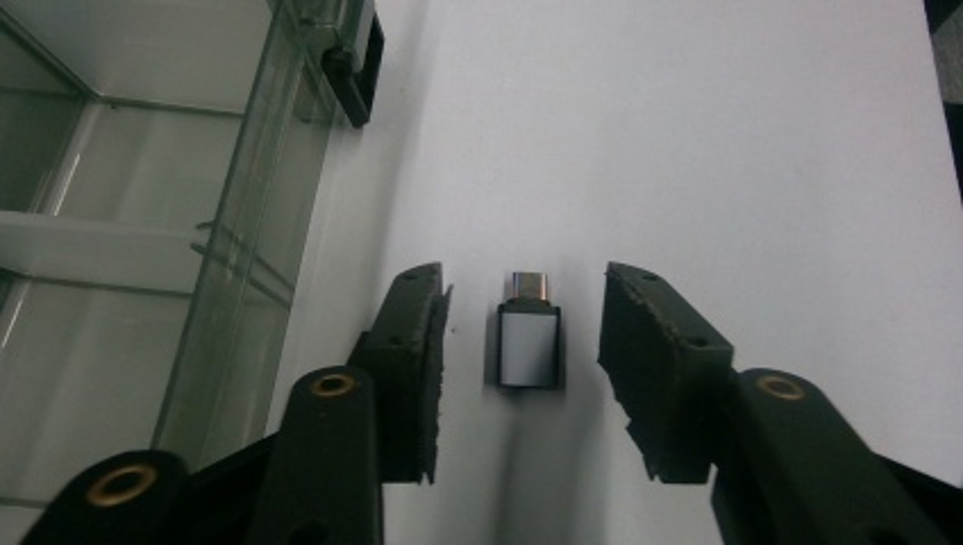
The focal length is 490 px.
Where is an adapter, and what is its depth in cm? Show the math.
Position in the image: (530, 319)
Opposite edges: (530, 273), (530, 387)
Apparent size = 387 - 273 = 114 px
Physical size ≈ 2.6 cm
Depth = focal length · physical size / apparent size = 490 · 2.6 / 114 = 11.2 cm
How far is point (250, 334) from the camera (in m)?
0.090
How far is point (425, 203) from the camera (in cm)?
12.6
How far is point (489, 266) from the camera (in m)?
0.122
